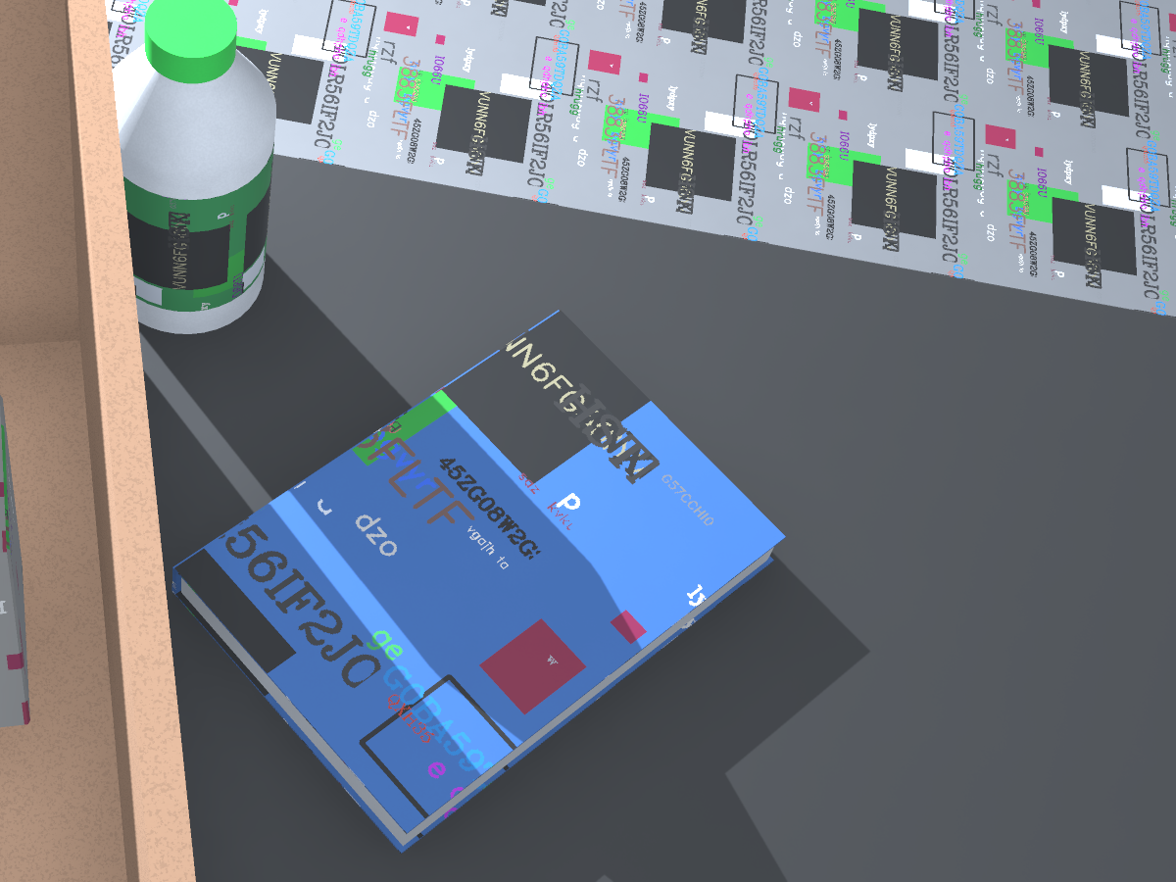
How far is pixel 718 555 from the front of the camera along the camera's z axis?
0.798 metres

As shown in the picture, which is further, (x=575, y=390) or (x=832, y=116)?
(x=832, y=116)

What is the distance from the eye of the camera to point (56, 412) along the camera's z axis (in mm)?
801

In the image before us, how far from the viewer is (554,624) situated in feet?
2.534

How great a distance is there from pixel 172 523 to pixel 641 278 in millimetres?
214

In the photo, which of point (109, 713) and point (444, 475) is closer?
point (109, 713)

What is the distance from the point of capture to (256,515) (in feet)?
2.541

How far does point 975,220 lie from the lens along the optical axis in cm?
188.9

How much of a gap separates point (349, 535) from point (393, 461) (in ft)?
0.114

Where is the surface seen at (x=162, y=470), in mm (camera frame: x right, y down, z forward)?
(-154, 11, 799)

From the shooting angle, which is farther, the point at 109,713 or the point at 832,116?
the point at 832,116

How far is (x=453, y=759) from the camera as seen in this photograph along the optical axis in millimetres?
740

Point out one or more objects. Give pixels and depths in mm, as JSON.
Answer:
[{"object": "book", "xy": [475, 574], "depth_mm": 777}]

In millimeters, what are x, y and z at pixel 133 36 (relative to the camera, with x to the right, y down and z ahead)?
(-377, -336, 1838)

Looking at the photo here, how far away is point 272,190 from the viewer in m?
0.872

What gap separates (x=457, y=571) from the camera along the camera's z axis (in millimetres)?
777

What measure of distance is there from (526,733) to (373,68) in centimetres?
119.9

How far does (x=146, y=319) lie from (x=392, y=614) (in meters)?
0.157
